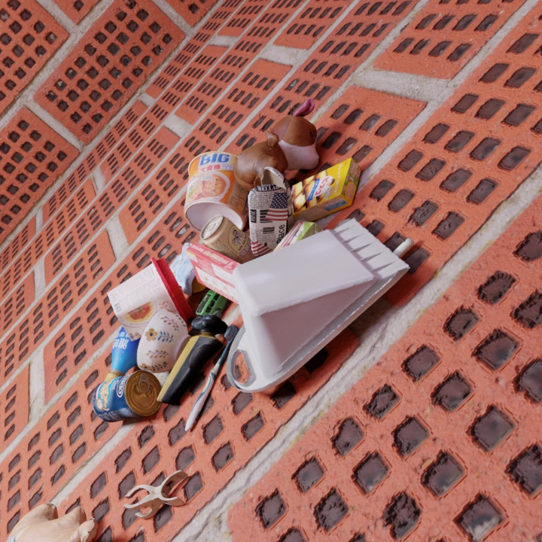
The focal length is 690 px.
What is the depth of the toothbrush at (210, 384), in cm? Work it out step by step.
Edge pixels: (235, 325), (188, 431)
True size parallel to the image plane ≈ 18.1 cm
Apparent size = √((235 − 188)² + (431 − 325)²) = 116 px
Depth = focal length × true size / apparent size = 690 × 18.1 / 116 = 107.7 cm
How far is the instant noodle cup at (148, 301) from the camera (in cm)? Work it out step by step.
Edge pixels: (152, 259), (188, 321)
True size parallel to the image plane ≈ 13.1 cm
Apparent size = √((188 − 152)² + (321 − 259)²) = 72 px
Depth = focal length × true size / apparent size = 690 × 13.1 / 72 = 125.5 cm
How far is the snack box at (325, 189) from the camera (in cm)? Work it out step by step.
Edge pixels: (293, 208), (359, 176)
True size parallel to the image plane ≈ 12.5 cm
Apparent size = √((359 − 293)² + (208 − 176)²) = 73 px
Depth = focal length × true size / apparent size = 690 × 12.5 / 73 = 118.2 cm
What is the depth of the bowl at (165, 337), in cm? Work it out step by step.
Edge pixels: (176, 313), (147, 370)
True size parallel to the image plane ≈ 11.0 cm
Apparent size = √((176 − 147)² + (370 − 313)²) = 64 px
Depth = focal length × true size / apparent size = 690 × 11.0 / 64 = 118.6 cm
